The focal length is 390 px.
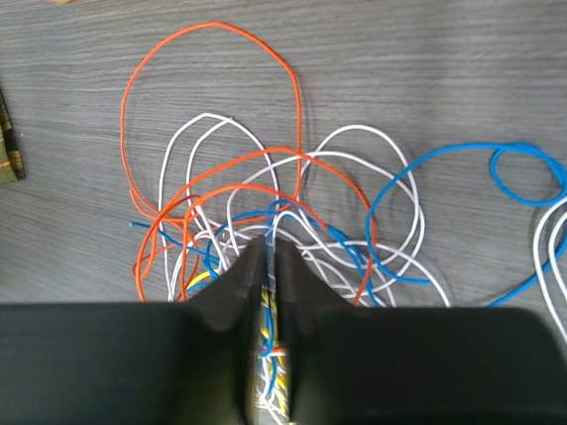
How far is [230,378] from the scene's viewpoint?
6.1 cm

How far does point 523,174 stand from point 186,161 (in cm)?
18.9

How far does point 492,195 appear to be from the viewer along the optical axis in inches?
6.71

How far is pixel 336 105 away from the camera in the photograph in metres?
0.197

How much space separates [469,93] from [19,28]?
353mm

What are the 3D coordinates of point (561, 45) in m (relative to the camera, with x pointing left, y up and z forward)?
(-0.107, 0.065, 0.148)

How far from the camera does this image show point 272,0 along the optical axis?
0.202 meters

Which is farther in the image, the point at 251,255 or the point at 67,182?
the point at 67,182

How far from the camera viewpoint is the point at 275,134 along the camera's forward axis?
21.7 centimetres

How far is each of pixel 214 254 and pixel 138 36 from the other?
15.4cm

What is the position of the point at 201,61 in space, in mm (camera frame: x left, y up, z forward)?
(50, 91, 232)

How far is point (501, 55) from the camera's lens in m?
0.158

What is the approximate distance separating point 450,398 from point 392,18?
0.182m

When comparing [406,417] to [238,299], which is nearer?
[406,417]

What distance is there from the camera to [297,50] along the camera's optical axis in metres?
0.200

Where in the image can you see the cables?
[220,178]

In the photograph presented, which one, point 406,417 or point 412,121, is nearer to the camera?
point 406,417

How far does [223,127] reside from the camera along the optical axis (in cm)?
23.4
